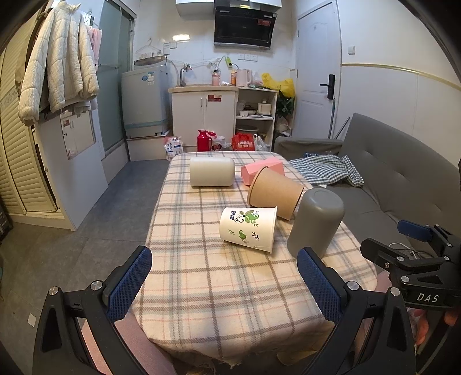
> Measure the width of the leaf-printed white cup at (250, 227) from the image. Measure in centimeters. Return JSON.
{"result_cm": 5.7}
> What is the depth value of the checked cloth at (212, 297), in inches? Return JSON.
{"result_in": 8.0}
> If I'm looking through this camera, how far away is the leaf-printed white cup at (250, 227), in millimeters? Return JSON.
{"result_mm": 242}
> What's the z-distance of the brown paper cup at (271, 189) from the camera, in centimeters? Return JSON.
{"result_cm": 30.6}
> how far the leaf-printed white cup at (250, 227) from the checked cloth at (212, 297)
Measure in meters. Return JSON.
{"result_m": 0.109}
